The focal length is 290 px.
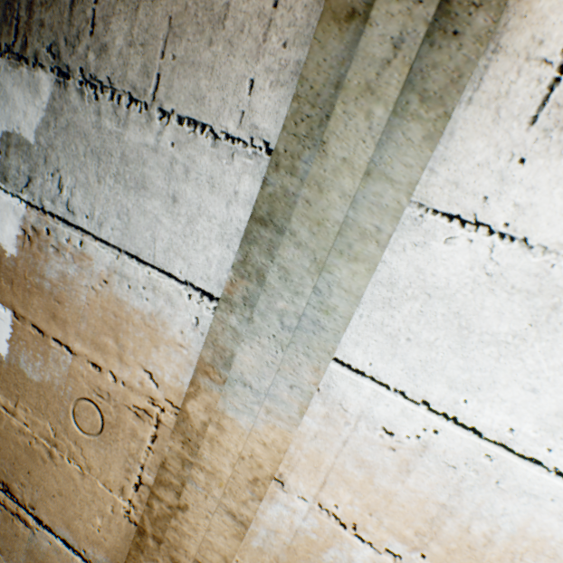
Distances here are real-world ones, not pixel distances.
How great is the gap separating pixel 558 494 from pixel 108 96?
121cm

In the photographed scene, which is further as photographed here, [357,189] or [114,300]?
[114,300]

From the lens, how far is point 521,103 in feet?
1.49

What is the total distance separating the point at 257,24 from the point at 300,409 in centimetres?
75

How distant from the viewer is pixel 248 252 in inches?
22.8

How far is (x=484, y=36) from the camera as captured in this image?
42 cm

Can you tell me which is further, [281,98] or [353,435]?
[353,435]

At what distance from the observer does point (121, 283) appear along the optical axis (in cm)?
72

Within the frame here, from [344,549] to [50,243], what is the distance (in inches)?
41.0

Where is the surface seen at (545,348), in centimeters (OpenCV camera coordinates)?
(44, 11, 49)

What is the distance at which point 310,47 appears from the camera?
495 mm

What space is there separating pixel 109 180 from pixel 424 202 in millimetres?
697

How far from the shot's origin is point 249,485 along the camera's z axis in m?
0.65

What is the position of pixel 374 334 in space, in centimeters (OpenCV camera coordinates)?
(18, 10, 57)

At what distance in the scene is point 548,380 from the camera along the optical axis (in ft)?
1.62

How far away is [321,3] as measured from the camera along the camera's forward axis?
0.51m

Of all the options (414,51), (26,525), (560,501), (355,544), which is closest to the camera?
(414,51)

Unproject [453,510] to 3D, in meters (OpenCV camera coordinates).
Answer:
(0.34, 0.45, 0.57)

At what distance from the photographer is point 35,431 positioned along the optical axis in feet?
2.92

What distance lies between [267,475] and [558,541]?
1.78ft

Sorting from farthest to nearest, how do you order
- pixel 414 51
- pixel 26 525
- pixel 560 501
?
pixel 26 525, pixel 560 501, pixel 414 51

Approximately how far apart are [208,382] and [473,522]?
1.94ft
